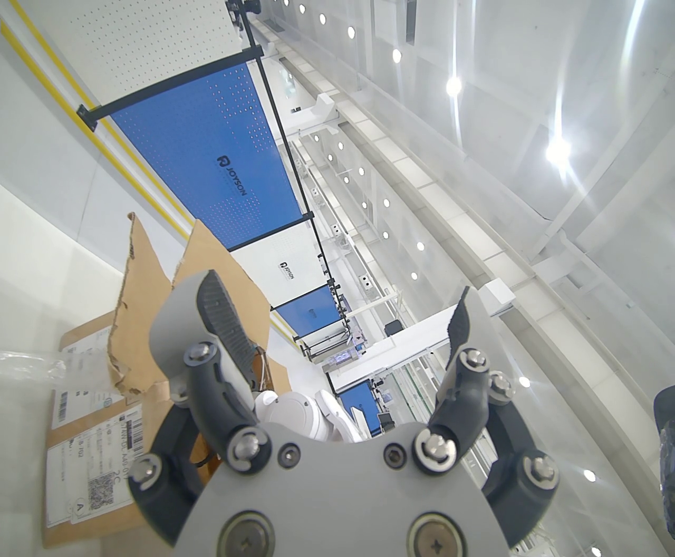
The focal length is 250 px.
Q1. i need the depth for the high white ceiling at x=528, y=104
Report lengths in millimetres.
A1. 5313 millimetres or so.

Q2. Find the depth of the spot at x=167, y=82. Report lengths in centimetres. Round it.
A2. Somewhere near 152 centimetres.

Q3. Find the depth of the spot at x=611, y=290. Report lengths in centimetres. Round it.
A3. It's 559 centimetres away.

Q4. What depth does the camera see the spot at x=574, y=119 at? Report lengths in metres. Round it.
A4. 4.65 metres or so.

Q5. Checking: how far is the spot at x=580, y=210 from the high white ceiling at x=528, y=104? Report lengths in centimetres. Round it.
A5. roughly 268 centimetres

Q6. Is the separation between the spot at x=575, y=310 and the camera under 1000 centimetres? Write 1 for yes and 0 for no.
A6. 1

